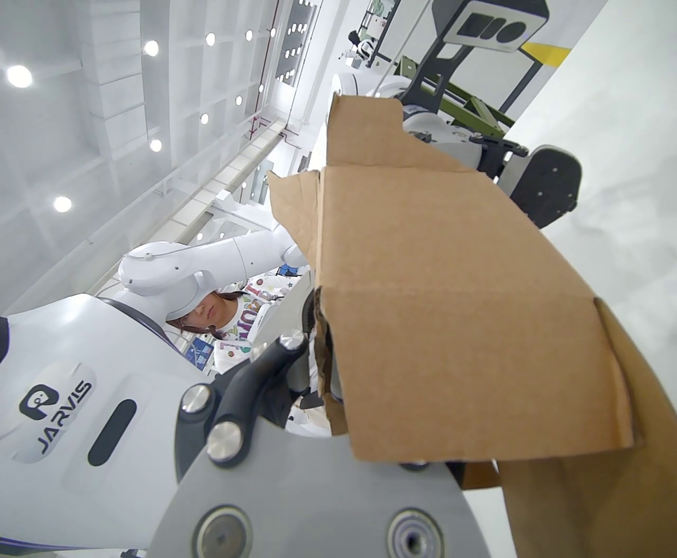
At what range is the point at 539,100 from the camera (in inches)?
13.92

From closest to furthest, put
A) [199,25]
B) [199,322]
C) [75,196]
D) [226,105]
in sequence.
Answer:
[199,322] → [75,196] → [199,25] → [226,105]

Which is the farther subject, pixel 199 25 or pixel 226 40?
pixel 226 40

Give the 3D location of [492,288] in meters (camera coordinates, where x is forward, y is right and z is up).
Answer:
(0.068, 0.045, -0.007)

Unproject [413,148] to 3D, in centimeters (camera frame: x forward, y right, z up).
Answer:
(12.4, 4.1, 5.9)

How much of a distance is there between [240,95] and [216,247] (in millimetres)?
6710

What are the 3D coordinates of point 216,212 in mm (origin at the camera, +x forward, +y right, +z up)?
(5545, -2584, 1180)

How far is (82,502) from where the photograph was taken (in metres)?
0.214

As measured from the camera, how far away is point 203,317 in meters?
0.788

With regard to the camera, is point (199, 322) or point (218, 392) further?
point (199, 322)

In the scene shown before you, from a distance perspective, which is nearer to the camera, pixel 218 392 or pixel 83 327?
pixel 218 392

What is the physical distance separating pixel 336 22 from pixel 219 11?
2.197 m

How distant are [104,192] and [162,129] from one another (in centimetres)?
147.5

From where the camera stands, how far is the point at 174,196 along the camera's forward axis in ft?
16.631

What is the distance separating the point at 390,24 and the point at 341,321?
157.2cm

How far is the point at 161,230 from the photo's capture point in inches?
194.09

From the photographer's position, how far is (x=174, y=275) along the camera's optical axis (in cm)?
42.1

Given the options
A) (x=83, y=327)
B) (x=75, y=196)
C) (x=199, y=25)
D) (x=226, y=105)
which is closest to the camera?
(x=83, y=327)

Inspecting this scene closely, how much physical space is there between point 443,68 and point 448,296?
0.234 m

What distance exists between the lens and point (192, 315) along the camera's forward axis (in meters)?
0.771

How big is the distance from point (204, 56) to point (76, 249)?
3923mm

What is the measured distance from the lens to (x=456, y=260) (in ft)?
0.246

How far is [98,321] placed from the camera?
1.016 feet
